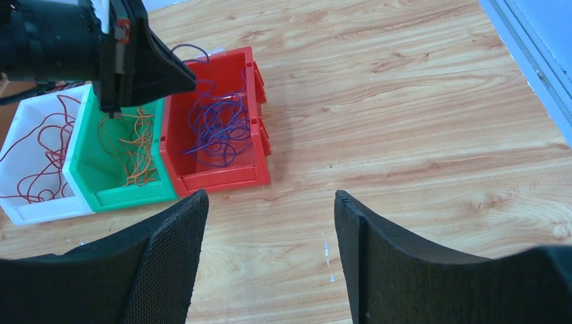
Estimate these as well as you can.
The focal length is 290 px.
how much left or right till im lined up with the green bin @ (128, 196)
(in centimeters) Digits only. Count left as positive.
19.2
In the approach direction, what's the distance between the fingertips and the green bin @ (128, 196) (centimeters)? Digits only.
12.1
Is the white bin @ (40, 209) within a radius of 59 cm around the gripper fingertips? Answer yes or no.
yes
